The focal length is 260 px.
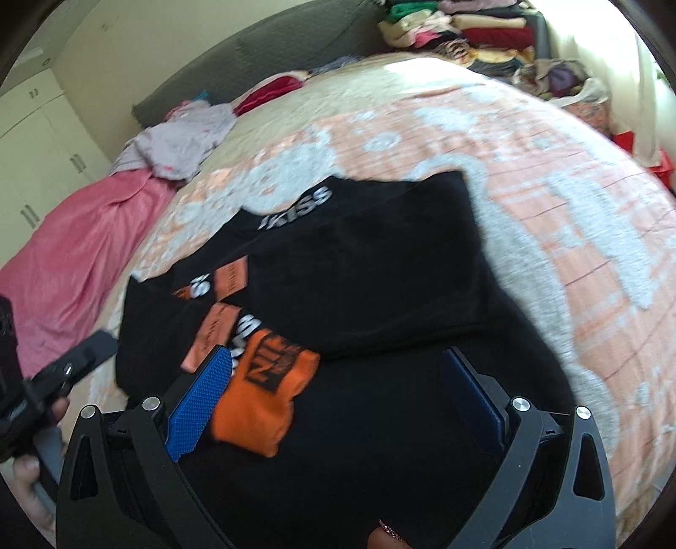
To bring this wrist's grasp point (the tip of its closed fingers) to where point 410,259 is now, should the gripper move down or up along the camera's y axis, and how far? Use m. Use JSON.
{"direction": "up", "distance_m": 0.050}

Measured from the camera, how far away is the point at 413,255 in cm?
20.0

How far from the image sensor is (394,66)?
0.799m

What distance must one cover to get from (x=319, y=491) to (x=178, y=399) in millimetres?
111

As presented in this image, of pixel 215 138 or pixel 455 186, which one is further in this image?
pixel 215 138

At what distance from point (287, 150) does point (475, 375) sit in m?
0.516

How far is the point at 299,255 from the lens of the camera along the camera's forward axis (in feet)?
0.819

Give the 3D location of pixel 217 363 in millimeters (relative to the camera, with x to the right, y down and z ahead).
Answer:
(-52, 38, 100)

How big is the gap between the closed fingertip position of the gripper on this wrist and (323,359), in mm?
55

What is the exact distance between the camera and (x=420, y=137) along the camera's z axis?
13.37 inches

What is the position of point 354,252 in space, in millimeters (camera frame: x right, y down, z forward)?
(16, -22, 228)

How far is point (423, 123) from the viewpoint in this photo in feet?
1.206

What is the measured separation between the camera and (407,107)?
1.467 ft

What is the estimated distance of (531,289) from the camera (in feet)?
0.495

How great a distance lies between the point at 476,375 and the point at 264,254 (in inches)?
9.26

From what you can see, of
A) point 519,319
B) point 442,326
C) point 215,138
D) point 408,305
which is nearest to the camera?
point 519,319

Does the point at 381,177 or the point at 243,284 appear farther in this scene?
the point at 381,177

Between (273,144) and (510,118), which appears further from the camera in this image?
(273,144)

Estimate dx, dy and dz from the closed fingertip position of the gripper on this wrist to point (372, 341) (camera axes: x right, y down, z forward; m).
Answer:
(0.023, 0.007, 0.040)

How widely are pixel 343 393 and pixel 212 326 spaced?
0.441 feet

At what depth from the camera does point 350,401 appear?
15.2cm

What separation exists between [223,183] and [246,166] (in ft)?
0.208

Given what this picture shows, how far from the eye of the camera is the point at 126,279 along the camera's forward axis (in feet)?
1.519

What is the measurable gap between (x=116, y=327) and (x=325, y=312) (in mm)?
432

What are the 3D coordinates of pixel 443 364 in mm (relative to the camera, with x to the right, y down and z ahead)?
(49, 39, 106)

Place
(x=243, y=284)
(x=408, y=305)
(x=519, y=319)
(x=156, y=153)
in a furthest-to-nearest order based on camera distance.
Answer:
(x=156, y=153) → (x=243, y=284) → (x=408, y=305) → (x=519, y=319)

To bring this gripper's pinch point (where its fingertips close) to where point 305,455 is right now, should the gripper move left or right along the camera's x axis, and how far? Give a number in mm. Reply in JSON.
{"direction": "left", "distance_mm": 21}
